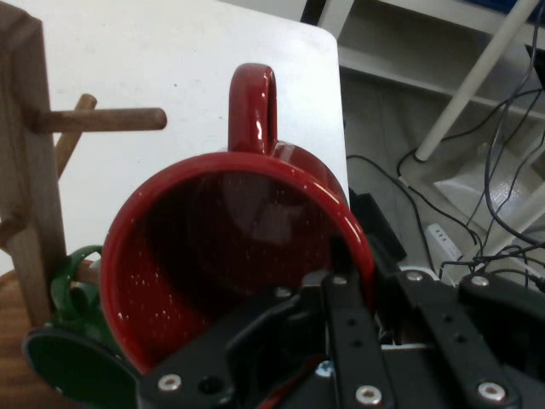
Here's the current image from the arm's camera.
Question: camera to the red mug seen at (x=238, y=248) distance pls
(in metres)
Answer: ~0.242 metres

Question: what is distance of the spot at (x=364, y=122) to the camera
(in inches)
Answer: ~56.4 inches

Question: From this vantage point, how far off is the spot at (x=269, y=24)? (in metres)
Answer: ~0.744 metres

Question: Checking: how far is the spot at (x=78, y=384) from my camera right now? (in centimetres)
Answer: ~32.5 centimetres

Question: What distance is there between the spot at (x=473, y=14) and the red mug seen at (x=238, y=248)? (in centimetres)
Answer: ~106.5 centimetres

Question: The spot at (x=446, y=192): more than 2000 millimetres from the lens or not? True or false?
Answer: False

